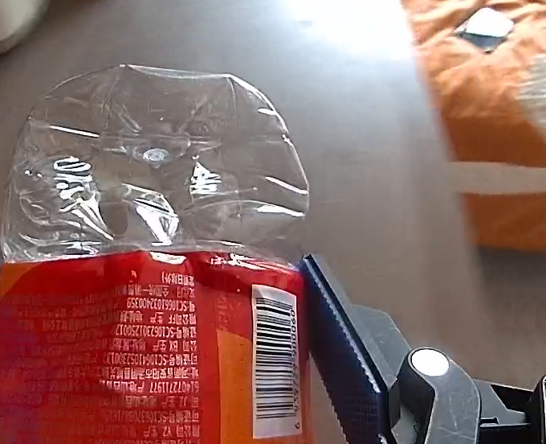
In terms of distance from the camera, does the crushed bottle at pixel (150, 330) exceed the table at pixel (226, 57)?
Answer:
no
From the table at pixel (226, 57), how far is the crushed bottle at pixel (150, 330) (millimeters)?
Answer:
That's roughly 234mm.
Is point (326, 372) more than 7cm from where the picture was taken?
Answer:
yes
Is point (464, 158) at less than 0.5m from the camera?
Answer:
no
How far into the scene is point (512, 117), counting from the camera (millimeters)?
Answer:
Its depth is about 748mm.
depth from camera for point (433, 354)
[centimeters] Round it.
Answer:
The camera is 9cm from point (433, 354).
